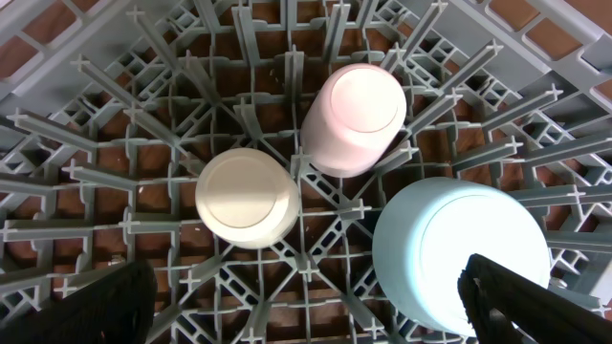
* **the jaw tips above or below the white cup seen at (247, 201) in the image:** below
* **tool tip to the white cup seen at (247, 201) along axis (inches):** 3.6
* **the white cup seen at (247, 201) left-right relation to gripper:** left
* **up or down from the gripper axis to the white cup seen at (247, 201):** down
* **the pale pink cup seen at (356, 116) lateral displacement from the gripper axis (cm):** 3.4 to the right
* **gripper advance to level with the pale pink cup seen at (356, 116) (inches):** 5.0
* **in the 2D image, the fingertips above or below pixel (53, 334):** above
